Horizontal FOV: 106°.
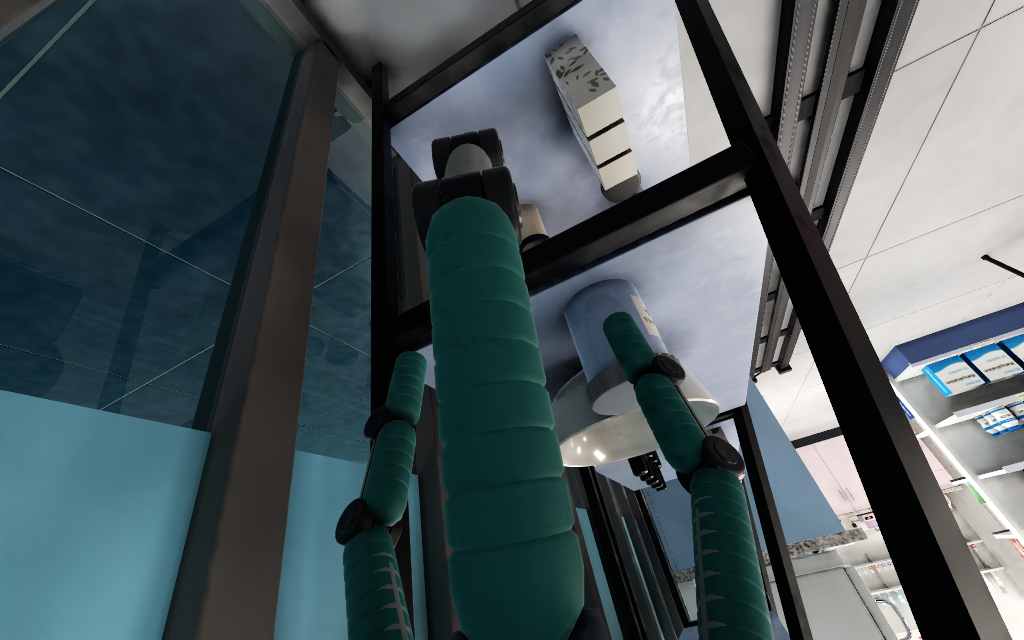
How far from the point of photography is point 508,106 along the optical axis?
601mm

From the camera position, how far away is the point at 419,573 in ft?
1.217

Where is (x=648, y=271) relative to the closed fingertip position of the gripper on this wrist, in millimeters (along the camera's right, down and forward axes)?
(120, -32, 153)

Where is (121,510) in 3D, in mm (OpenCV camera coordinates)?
(-204, 100, 202)

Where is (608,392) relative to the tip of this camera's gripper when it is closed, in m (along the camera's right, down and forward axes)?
(0.074, 0.063, 0.108)

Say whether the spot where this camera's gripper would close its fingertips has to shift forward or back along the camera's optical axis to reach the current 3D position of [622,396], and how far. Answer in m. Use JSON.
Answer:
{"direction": "forward", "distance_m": 0.121}

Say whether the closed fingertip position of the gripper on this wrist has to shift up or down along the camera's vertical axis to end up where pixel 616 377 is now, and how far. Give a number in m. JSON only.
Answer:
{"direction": "down", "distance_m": 0.051}

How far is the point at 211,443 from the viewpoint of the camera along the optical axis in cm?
25.2

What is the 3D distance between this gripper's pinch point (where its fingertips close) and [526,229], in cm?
56.8

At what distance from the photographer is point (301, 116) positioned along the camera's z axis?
0.471 meters

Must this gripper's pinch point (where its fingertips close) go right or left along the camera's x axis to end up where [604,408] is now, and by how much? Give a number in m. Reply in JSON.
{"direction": "right", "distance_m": 0.078}

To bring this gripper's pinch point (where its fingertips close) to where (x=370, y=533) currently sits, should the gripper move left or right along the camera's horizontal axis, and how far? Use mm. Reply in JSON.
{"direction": "left", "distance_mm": 43}

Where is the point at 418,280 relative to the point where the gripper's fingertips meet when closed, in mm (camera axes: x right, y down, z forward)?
(-136, -50, 403)

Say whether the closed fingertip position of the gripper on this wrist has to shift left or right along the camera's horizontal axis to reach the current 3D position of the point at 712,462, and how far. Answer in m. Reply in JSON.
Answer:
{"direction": "right", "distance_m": 0.069}

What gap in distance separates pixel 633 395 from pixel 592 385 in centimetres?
3.4

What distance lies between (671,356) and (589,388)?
0.215 ft

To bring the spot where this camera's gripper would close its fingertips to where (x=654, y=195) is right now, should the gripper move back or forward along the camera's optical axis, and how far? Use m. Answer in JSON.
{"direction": "forward", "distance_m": 0.111}

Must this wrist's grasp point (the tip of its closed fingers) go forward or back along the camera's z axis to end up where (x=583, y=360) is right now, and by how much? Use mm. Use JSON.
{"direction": "forward", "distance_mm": 141}

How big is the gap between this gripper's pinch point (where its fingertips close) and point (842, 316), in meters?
0.177

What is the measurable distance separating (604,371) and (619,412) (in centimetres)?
6.1
